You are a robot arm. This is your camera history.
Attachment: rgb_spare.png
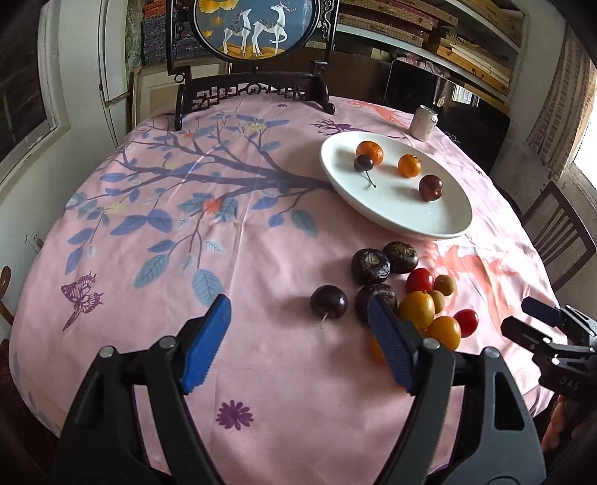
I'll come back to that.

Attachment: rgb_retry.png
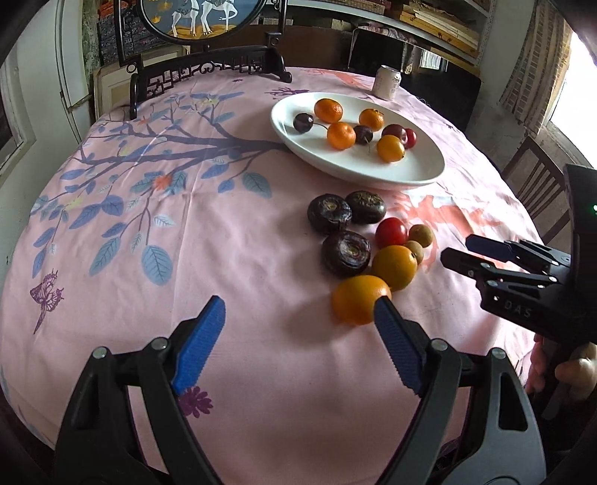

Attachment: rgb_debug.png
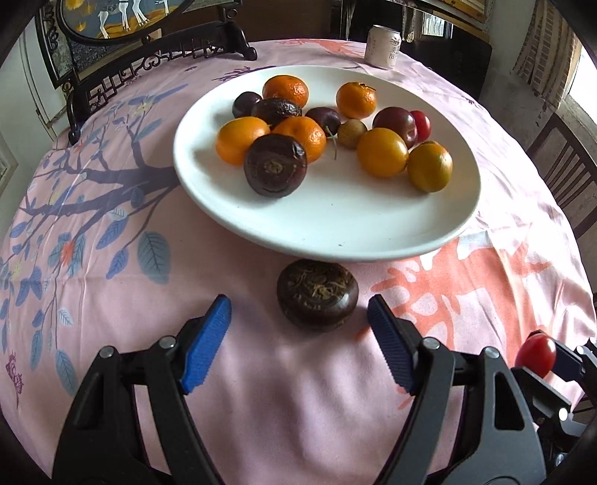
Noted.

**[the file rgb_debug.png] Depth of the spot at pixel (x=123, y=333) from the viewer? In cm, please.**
About 10.4 cm.

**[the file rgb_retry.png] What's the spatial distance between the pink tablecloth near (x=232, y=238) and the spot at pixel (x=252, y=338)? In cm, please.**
Around 8.7 cm, point to point.

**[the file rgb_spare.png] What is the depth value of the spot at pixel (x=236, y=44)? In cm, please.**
About 36.4 cm.

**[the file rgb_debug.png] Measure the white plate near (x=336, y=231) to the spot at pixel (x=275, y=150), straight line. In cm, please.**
Straight line: 6.1 cm.

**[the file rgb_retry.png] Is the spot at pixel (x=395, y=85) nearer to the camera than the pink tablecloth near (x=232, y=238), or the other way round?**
Looks like the pink tablecloth near (x=232, y=238).

